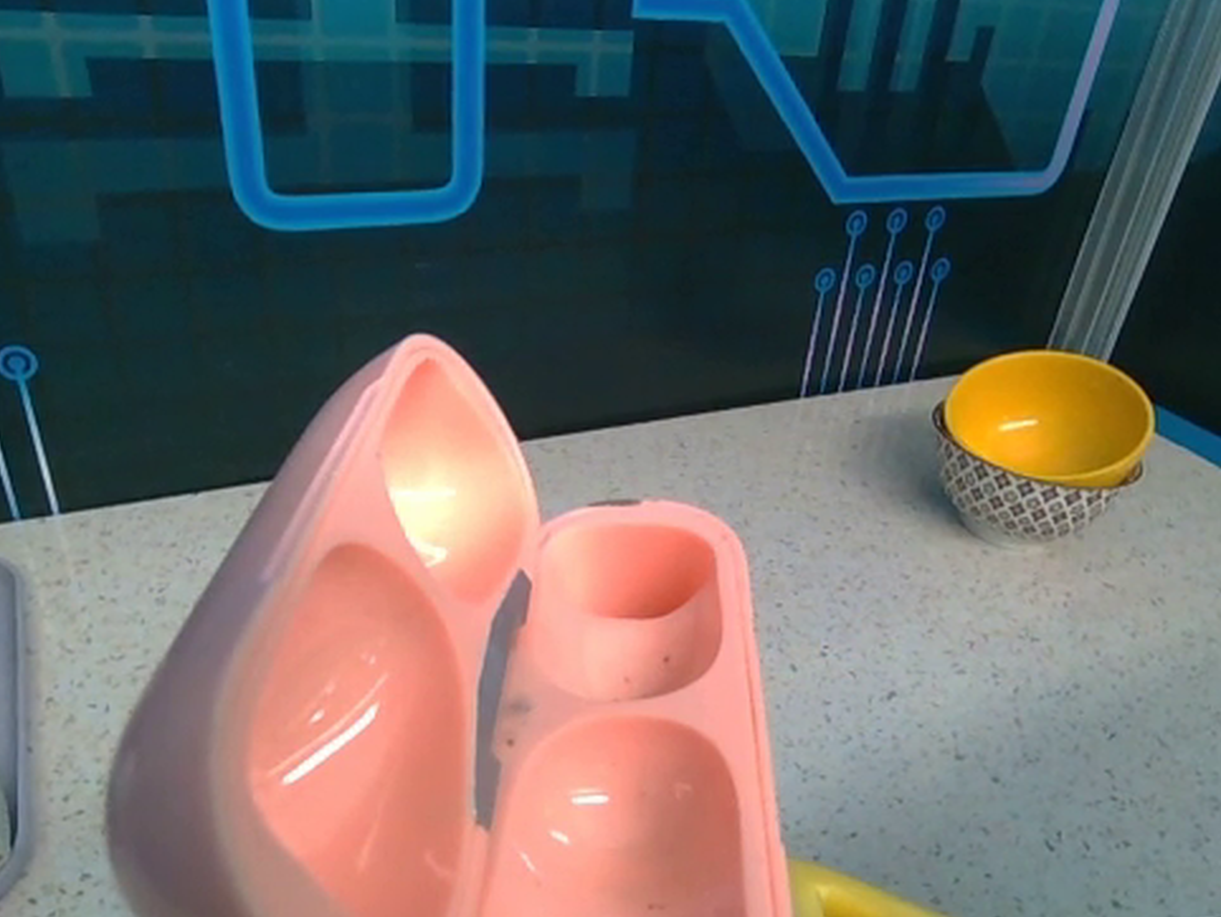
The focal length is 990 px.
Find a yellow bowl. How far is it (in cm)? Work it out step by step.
Location: (1055, 416)
Edge pixels: (958, 383), (1145, 446)
Size in pixels = √((1145 - 958)² + (446 - 383)²) = 197 px
Actual size ≈ 11.0 cm
Distance from the camera = focal length · actual size / size in pixels = 990 · 11.0 / 197 = 55.3 cm
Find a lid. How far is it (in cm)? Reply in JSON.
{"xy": [305, 720], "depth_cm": 5.7}
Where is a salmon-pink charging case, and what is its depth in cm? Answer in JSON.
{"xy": [558, 872], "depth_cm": 6.5}
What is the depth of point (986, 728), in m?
0.451
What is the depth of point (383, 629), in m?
0.064
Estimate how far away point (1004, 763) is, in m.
0.433
